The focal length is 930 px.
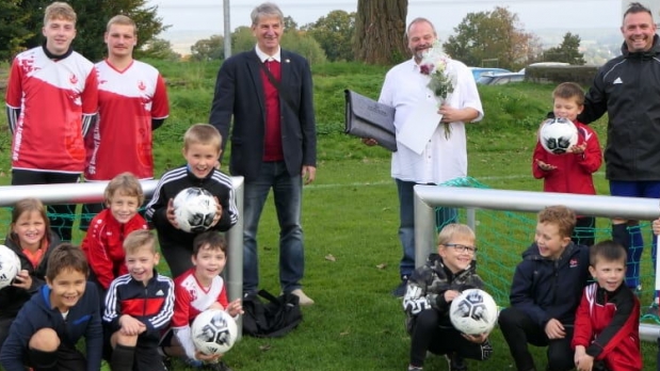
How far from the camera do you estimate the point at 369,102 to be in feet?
21.1

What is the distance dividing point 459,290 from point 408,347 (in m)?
0.77

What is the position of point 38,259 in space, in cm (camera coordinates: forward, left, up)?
(498, 154, -39)

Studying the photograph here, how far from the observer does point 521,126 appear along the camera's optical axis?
1686 cm

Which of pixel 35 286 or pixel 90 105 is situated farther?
pixel 90 105

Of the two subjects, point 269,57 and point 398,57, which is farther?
point 398,57

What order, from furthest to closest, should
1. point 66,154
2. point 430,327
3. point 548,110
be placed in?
point 548,110, point 66,154, point 430,327

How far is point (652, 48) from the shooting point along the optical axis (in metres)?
5.50

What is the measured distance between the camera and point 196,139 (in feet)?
16.8

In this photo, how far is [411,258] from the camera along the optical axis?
21.6 feet

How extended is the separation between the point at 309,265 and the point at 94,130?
2.34m

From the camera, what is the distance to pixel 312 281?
7082 mm

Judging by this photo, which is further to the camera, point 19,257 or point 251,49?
point 251,49

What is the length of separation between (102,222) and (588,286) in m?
2.60

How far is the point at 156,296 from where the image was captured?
15.6 feet

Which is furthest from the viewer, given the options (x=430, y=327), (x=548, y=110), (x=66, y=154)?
(x=548, y=110)

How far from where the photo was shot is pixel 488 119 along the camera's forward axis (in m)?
16.8

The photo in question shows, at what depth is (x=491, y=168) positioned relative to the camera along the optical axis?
13.1 m

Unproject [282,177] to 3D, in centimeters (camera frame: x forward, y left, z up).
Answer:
(620, 32, 5)

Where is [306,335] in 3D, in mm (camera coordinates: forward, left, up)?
(5738, 142, -916)

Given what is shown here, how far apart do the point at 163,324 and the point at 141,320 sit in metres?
0.14

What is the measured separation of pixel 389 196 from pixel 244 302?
5264 mm

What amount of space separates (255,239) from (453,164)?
1.42m
